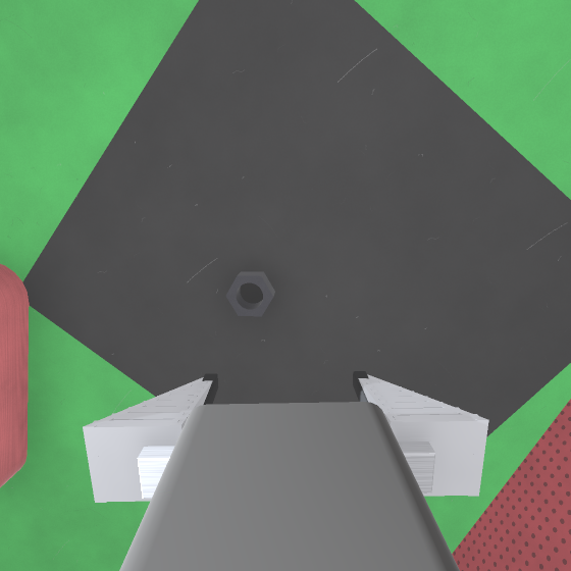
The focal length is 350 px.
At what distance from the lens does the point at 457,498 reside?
258 mm

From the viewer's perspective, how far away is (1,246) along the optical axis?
233 millimetres

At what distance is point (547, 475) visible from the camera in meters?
0.531

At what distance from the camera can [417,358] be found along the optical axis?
0.769ft

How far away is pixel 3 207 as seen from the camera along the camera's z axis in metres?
0.227

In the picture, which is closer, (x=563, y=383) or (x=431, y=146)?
(x=431, y=146)

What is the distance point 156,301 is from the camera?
0.235 meters

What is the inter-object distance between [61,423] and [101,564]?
0.428 ft

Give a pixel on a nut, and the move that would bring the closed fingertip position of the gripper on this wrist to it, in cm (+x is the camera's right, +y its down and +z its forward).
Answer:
(247, 306), offset (-2.4, -2.9, 6.5)

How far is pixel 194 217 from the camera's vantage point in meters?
0.221

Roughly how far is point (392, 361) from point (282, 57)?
19.7cm

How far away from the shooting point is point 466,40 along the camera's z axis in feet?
0.631

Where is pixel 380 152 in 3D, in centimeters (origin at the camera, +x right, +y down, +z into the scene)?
(5.6, -7.8, 20.7)

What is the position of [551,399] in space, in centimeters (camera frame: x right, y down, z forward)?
(17.8, 7.6, 23.6)

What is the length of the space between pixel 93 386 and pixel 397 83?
279mm

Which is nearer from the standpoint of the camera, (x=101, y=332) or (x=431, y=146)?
(x=431, y=146)

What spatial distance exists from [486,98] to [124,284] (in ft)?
0.806

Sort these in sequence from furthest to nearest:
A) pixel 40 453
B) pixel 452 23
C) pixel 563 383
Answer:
pixel 40 453, pixel 563 383, pixel 452 23
